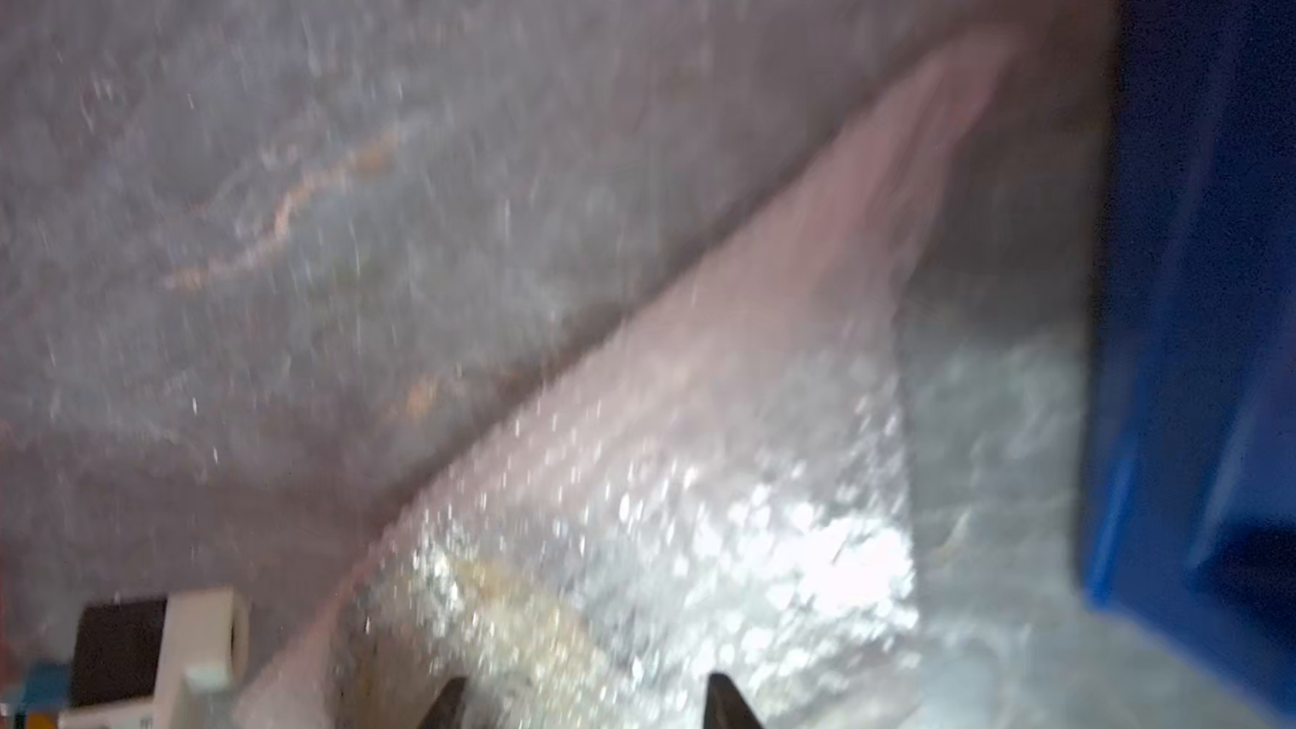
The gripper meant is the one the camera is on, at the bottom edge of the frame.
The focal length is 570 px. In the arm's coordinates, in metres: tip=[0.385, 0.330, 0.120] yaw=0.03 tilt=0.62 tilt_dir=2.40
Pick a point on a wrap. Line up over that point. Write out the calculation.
Wrap: pixel (700, 506)
Going straight down, the gripper lands at: (731, 539)
Offset right in the image ≈ -0.011 m
Offset up in the image ≈ 0.009 m
Image right, in the arm's axes = (cos(yaw), sin(yaw)) = (cos(0.03), sin(0.03)) = (1.000, 0.030)
Image up, in the arm's axes = (-sin(yaw), cos(yaw)) = (-0.030, 1.000)
Move = offset right × image right + offset up × image up = -0.011 × (1.000, 0.030) + 0.009 × (-0.030, 1.000) = (-0.011, 0.009) m
Target = tip + move = (0.385, 0.330) + (-0.011, 0.009) = (0.374, 0.339) m
Length of the move = √((-0.011)² + 0.009²) = 0.014 m
Already lined up (within 0.02 m)? 0.014 < 0.02, so yes
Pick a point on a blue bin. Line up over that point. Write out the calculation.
Blue bin: pixel (1258, 240)
Going straight down, the gripper lands at: (731, 539)
Offset right in the image ≈ 0.097 m
Offset up in the image ≈ 0.074 m
Image right, in the arm's axes = (cos(yaw), sin(yaw)) = (cos(0.03), sin(0.03)) = (1.000, 0.030)
Image up, in the arm's axes = (-sin(yaw), cos(yaw)) = (-0.030, 1.000)
Move = offset right × image right + offset up × image up = 0.097 × (1.000, 0.030) + 0.074 × (-0.030, 1.000) = (0.095, 0.077) m
Target = tip + move = (0.385, 0.330) + (0.095, 0.077) = (0.480, 0.407) m
Length of the move = √(0.095² + 0.077²) = 0.122 m
Already lined up (within 0.02 m)? 0.122 ≥ 0.02, so no
